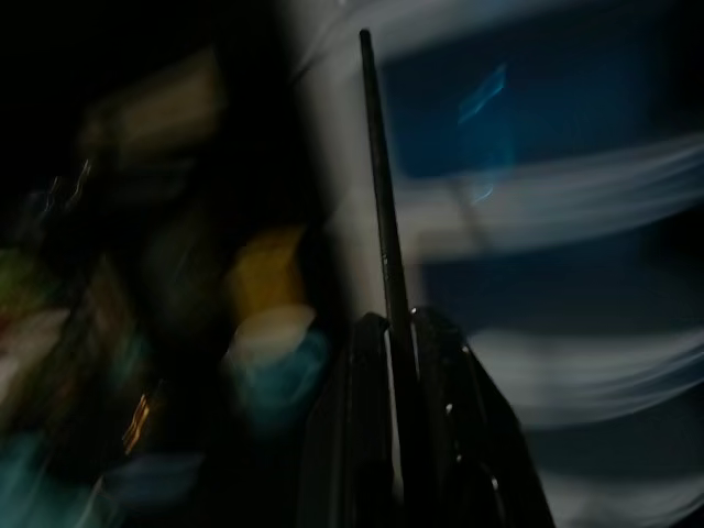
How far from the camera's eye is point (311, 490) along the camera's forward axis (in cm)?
6.5

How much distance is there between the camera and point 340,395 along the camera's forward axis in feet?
0.250

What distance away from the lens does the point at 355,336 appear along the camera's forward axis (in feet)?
0.298

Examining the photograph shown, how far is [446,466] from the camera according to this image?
0.065 metres

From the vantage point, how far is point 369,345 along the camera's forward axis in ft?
0.283

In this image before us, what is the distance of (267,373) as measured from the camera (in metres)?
0.476

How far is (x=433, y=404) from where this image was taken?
7.4 cm

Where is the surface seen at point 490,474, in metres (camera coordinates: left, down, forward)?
(-0.019, 0.030, 0.063)

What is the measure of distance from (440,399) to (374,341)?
0.019m

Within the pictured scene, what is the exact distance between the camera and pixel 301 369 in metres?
0.479

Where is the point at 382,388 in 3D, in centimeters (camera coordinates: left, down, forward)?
(-0.4, 2.2, 7.7)

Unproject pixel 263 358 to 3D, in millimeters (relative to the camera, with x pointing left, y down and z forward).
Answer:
(101, 106, 485)

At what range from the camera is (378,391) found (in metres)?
0.076
